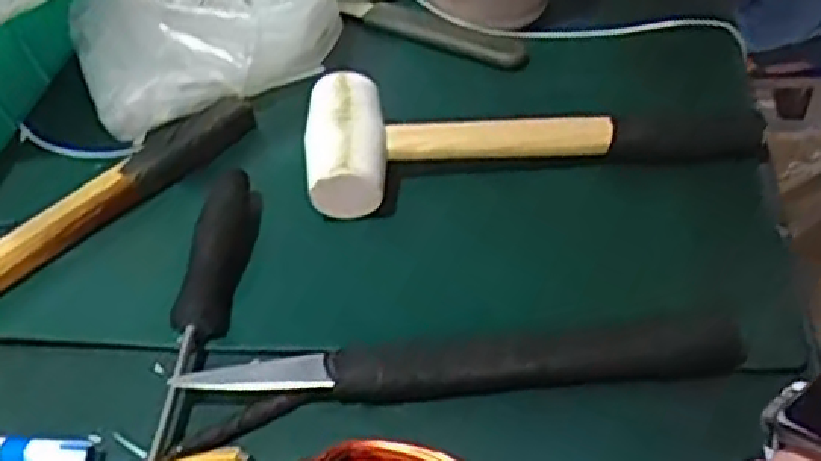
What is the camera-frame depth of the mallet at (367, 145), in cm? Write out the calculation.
Edges: (305, 145), (758, 145)
Actual span across the line of sight ≈ 26.2 cm
Span in pixels = 758 - 305 = 453 px
Focal length ≈ 880 px
Depth = focal length × actual span / span in pixels = 880 × 26.2 / 453 = 50.9 cm
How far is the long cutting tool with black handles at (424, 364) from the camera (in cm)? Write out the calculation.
Edges: (187, 390), (743, 343)
Actual span across the line of sight ≈ 26.3 cm
Span in pixels = √((743 - 187)² + (390 - 343)²) = 558 px
Depth = focal length × actual span / span in pixels = 880 × 26.3 / 558 = 41.5 cm
